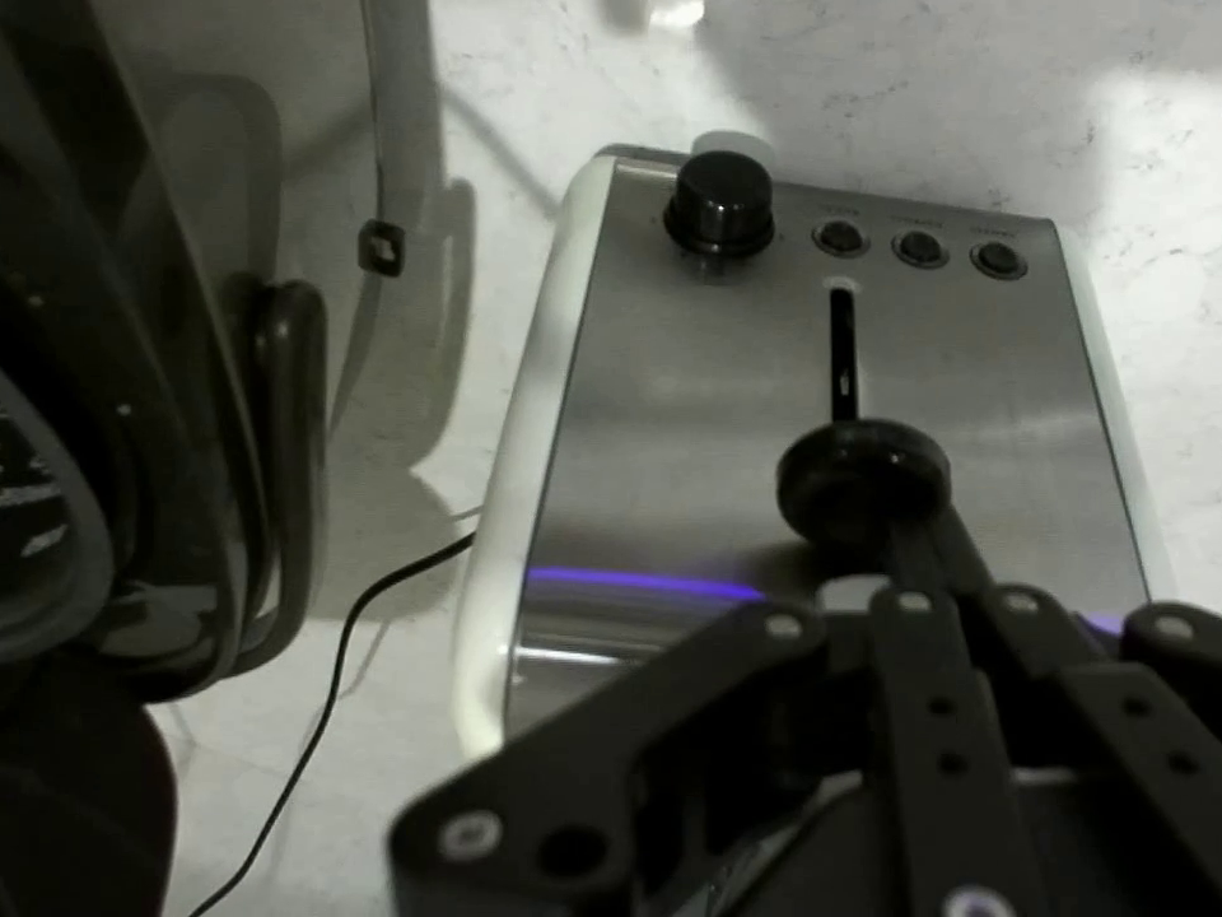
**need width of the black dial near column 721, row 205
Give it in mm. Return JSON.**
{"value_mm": 27}

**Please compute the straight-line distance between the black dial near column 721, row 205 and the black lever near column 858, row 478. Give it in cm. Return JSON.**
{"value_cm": 10.1}

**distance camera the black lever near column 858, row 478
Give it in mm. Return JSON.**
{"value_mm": 166}

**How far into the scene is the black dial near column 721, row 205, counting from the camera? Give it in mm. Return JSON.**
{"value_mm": 236}

